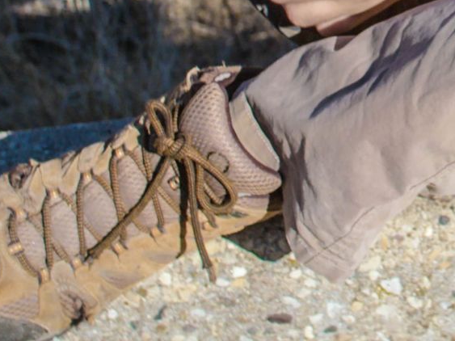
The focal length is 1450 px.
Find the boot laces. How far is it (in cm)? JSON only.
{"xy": [153, 195], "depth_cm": 80.0}
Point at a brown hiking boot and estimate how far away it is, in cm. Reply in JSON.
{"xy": [83, 221], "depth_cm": 81.4}
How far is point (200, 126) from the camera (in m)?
0.785
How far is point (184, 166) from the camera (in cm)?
79.1
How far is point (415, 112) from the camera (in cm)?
70.9
